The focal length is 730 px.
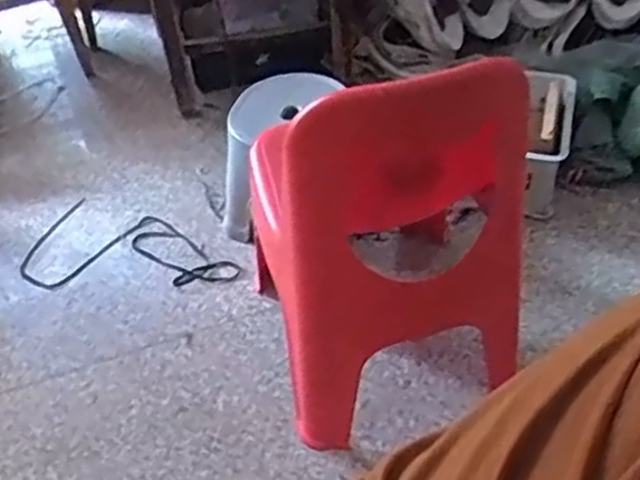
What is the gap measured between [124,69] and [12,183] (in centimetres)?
42.9

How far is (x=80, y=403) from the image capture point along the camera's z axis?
117.1 cm

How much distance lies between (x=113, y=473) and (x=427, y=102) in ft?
2.352

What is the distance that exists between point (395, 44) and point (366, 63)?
8.7 centimetres

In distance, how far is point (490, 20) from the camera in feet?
5.283

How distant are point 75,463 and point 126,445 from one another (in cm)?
7.8

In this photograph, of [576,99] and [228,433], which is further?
[576,99]

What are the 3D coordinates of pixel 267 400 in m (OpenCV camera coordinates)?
(-0.083, 0.254, 1.161)

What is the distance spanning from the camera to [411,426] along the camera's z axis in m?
1.121

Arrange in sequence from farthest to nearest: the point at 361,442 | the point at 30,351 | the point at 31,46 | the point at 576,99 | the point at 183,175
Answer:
the point at 31,46 > the point at 183,175 > the point at 576,99 > the point at 30,351 > the point at 361,442

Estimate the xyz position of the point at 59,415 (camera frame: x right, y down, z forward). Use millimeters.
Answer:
(-411, 278, 1159)

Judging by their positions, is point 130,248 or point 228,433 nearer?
point 228,433

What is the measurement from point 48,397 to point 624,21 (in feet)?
4.445

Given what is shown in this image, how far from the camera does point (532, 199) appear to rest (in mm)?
1386

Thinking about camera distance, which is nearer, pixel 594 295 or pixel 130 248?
pixel 594 295

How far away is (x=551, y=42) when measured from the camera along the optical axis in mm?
1631

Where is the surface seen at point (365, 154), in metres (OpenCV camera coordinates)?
(0.052, -0.098, 0.841)

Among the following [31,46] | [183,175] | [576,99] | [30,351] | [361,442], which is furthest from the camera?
[31,46]

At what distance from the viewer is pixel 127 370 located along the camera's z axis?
1210mm

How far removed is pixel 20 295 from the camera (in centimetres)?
136.2

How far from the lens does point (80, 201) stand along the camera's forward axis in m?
1.536

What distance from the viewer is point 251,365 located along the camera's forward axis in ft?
3.972

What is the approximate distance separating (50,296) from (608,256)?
3.359 feet
